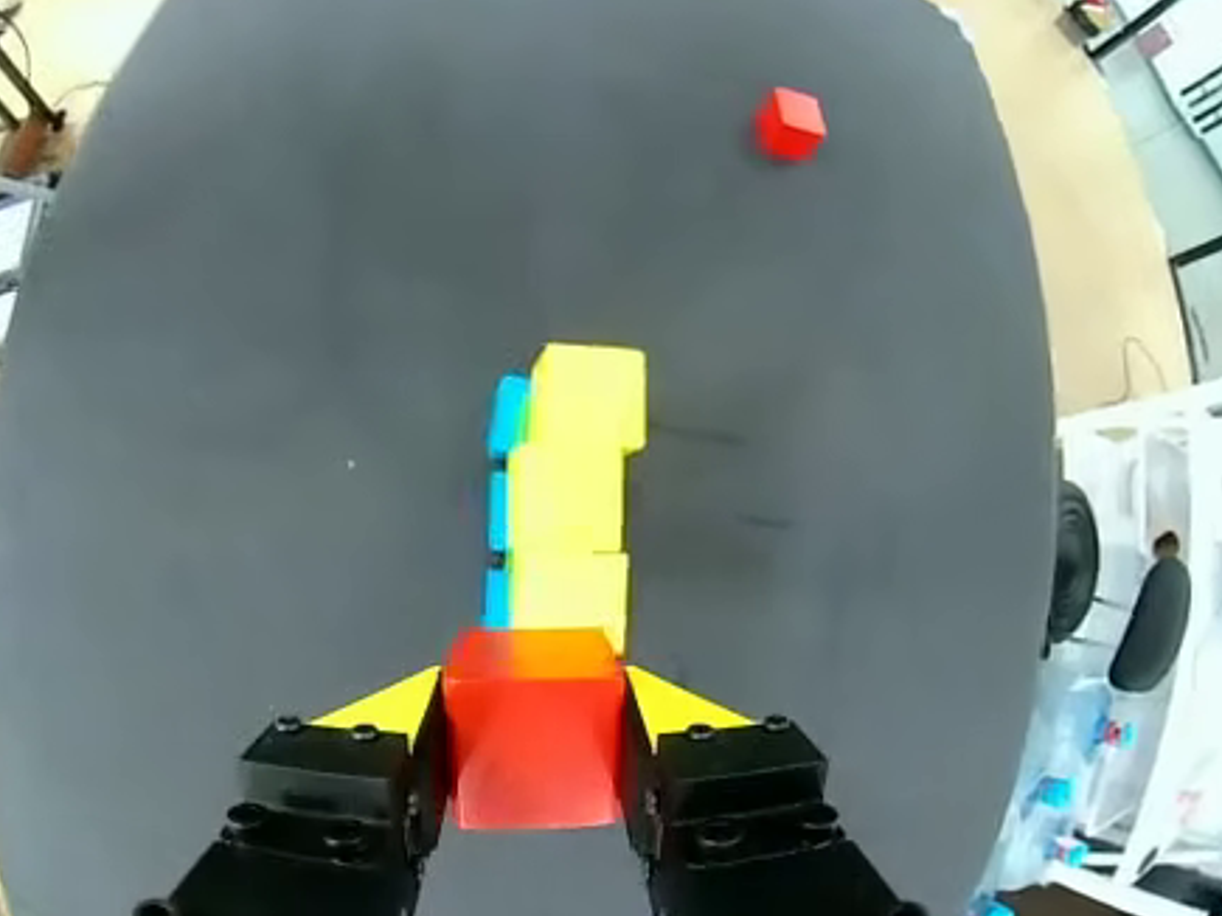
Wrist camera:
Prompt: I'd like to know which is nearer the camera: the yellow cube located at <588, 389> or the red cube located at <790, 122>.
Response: the yellow cube

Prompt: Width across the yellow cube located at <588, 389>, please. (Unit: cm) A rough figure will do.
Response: 3 centimetres

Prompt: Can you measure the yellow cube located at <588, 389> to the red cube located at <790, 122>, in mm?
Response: 231 millimetres

